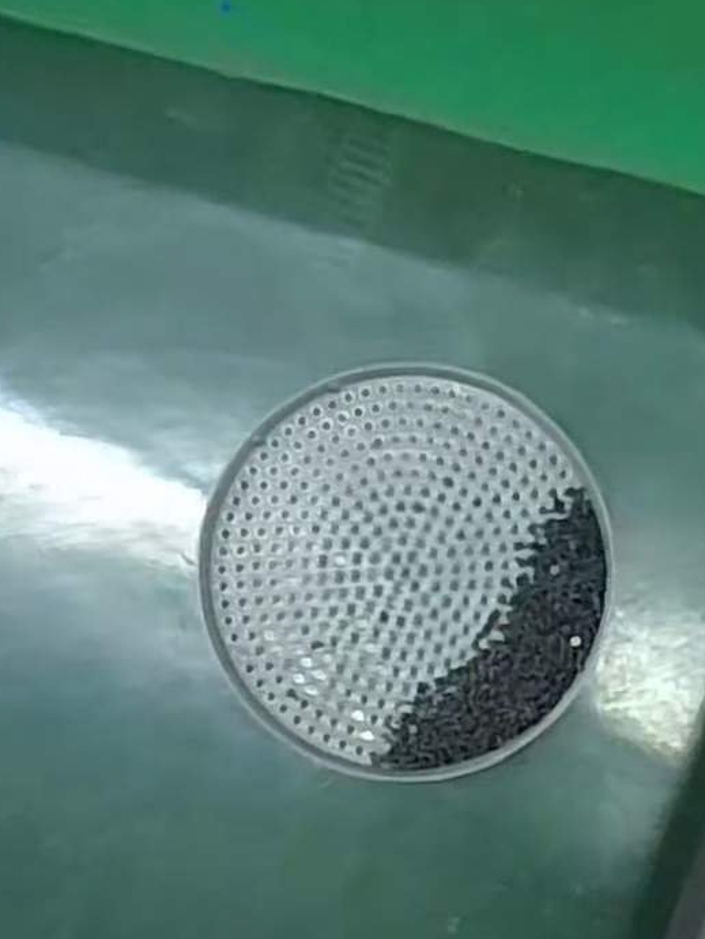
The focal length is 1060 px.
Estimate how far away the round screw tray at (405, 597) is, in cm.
30.6
